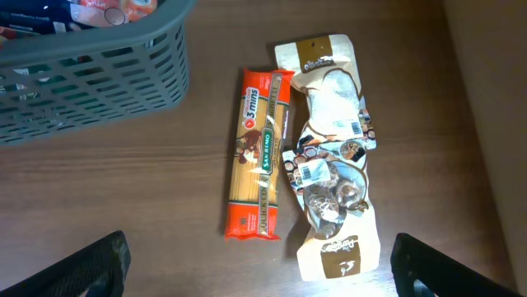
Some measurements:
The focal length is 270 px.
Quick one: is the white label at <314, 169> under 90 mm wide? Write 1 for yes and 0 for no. 1
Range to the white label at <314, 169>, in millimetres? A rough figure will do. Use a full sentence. Measured from the camera, the white label at <314, 169> is 466 mm away.
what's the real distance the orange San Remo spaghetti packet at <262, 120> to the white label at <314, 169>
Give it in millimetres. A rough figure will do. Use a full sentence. Taking depth into account, the orange San Remo spaghetti packet at <262, 120> and the white label at <314, 169> are 124 mm apart.
